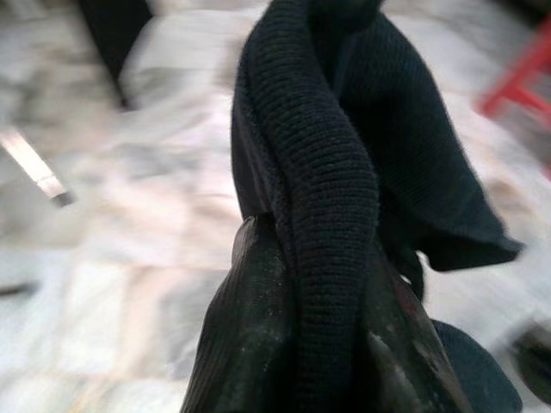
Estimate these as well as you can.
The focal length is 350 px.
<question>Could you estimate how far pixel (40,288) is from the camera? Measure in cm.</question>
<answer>Pixel (40,288) sits about 81.2 cm away.</answer>
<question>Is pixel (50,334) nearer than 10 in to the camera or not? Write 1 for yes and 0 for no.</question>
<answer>0</answer>
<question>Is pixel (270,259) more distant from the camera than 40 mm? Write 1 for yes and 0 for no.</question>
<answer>1</answer>
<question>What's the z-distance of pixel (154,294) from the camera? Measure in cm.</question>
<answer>It's about 81.2 cm away.</answer>
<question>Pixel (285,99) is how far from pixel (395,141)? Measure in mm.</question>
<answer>Close to 43 mm.</answer>
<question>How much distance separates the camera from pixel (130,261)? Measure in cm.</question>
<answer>Around 83.3 cm.</answer>
